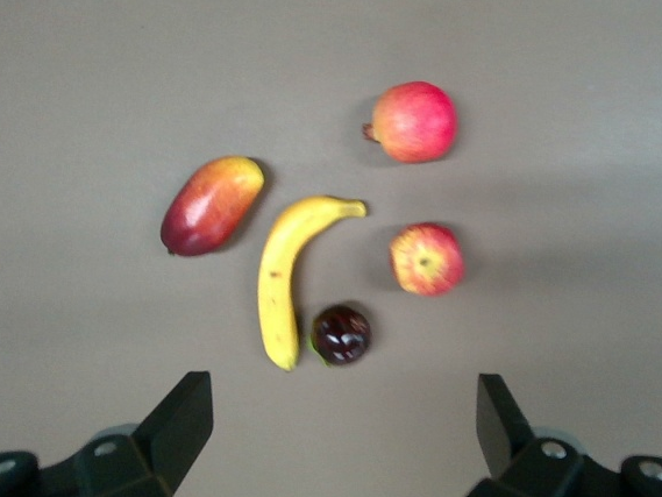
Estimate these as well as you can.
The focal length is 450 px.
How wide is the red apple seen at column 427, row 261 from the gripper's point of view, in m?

About 0.066 m across.

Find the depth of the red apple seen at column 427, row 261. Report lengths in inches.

16.2 in or so.

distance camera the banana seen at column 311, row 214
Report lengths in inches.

Looks like 17.6 in.

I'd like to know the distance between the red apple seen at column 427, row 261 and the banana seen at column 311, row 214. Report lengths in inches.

4.9 in

